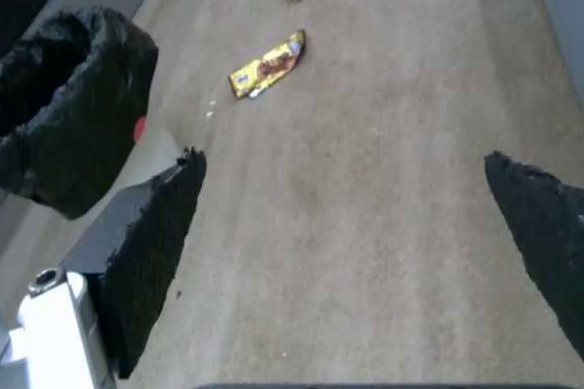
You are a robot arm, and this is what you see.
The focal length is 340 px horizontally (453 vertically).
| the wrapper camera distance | 32 inches |
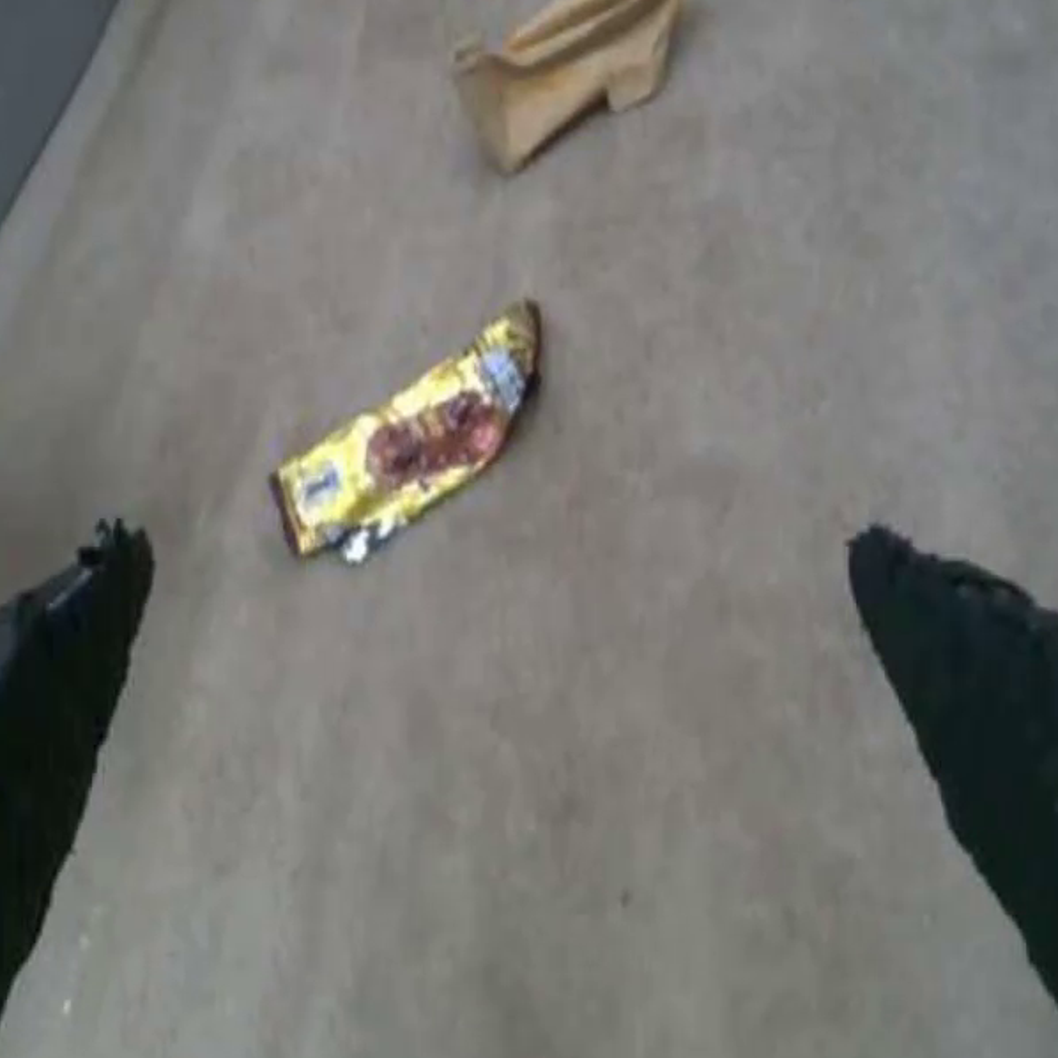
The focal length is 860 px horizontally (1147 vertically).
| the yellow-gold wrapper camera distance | 23 inches |
